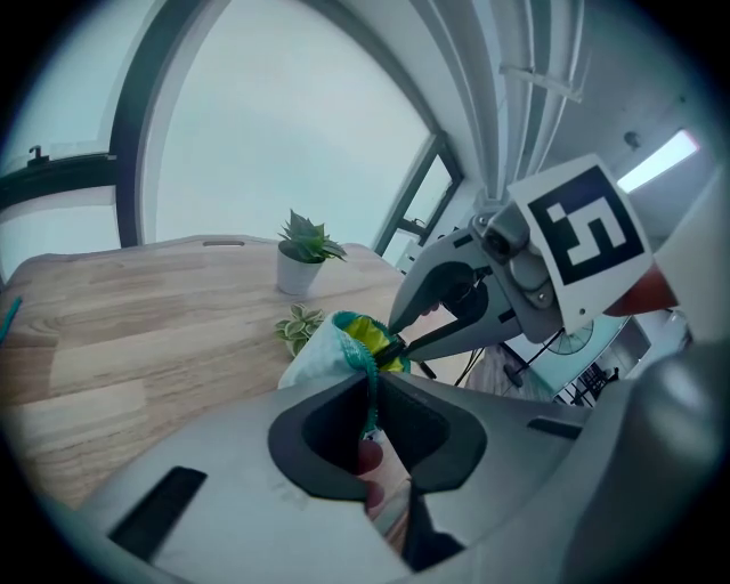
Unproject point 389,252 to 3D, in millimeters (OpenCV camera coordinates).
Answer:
(230, -403, 1830)

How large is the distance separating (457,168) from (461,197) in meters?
0.406

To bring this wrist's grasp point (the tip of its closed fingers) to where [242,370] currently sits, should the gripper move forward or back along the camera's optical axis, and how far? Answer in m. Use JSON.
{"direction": "forward", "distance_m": 0.093}

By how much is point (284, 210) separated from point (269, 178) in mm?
193

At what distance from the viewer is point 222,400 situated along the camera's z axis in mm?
158

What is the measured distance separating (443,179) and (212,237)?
2.067 metres

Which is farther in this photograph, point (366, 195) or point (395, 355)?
point (366, 195)

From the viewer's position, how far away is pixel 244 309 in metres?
0.285

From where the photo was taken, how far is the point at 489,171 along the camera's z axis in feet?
5.155

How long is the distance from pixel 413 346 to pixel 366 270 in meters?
0.542

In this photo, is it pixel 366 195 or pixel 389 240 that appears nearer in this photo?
pixel 366 195

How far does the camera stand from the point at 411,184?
4.255 ft

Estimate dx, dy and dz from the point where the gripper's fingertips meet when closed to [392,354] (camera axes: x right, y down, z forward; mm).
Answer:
(14, 4, 35)

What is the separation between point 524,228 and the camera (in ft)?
0.259

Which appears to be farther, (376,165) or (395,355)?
(376,165)

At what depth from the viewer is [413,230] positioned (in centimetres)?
186.6

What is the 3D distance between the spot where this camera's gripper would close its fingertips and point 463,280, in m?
0.102

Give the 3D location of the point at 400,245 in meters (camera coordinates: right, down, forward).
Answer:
(0.372, -0.503, 1.908)

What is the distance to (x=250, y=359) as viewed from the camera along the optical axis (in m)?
0.222

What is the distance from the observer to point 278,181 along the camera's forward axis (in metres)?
0.708

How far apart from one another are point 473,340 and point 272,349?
0.929ft

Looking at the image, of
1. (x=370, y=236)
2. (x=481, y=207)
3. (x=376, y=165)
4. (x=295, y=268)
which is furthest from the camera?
(x=481, y=207)

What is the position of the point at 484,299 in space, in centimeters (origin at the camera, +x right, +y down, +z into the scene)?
(8.7, 0.7, 11.5)

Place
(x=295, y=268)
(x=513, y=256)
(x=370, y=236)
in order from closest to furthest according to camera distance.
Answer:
1. (x=513, y=256)
2. (x=295, y=268)
3. (x=370, y=236)

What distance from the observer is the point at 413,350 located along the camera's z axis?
142mm

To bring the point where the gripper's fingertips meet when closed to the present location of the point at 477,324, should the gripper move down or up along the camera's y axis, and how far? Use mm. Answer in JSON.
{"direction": "up", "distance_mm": 27}

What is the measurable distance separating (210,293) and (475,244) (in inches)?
16.57
